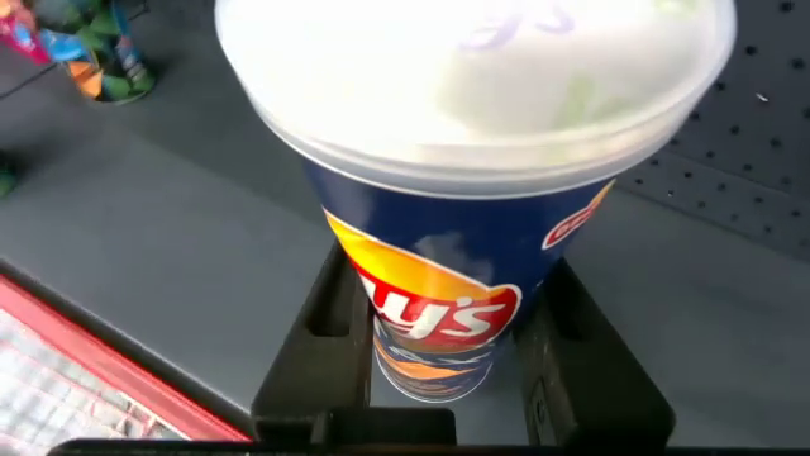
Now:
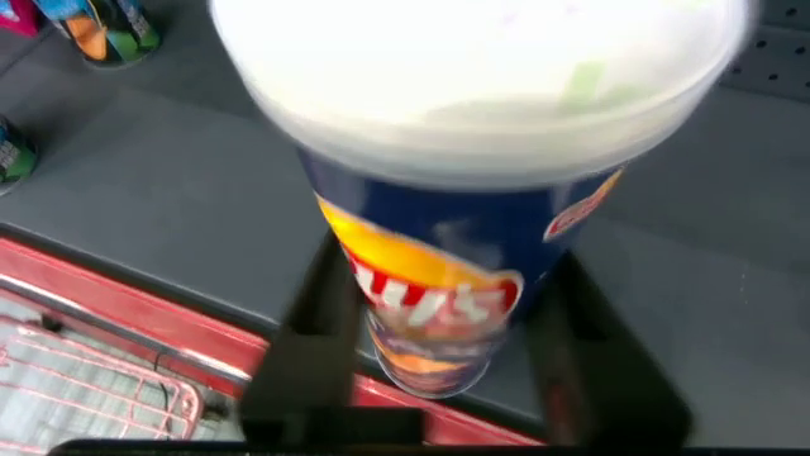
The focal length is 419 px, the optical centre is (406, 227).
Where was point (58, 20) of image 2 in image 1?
[62, 61]
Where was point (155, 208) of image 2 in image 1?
[107, 244]
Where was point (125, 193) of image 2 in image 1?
[85, 225]
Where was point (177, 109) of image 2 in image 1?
[152, 151]
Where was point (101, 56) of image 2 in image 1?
[95, 94]
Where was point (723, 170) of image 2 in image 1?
[637, 285]
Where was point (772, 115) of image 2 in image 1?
[696, 238]
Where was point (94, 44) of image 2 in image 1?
[90, 84]
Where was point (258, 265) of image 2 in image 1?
[184, 314]
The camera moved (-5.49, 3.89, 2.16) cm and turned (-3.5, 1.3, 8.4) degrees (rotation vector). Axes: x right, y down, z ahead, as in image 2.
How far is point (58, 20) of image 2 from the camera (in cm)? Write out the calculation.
Match in image 1: (62, 61)
Lens distortion: small
With the camera's turn undone = (62, 61) rotated by (3.5, -1.3, -8.4) degrees = (14, 83)
Disparity in y = 83 - 20 = 63 px
Pixels from centre = 83 - 227 = -144 px
Depth = (focal length * move down - pixels from centre * move ahead) / disparity = (419 * 3.89 - (-144) * 2.16) / 63 = (1629.91 - (-311.04)) / 63 = 1940.95 / 63 = 30.8 cm
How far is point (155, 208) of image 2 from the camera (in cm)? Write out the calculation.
Match in image 1: (107, 244)
Lens distortion: small
With the camera's turn undone = (107, 244) rotated by (3.5, -1.3, -8.4) degrees = (98, 263)
Disparity in x = 98 - 155 = -57 px
Pixels from centre = 98 - 406 = -308 px
Depth = (focal length * move right - pixels from centre * move ahead) / disparity = (419 * (-5.49) - (-308) * 2.16) / (-57) = (-2300.31 - (-665.28)) / (-57) = -1635.03 / (-57) = 28.7 cm
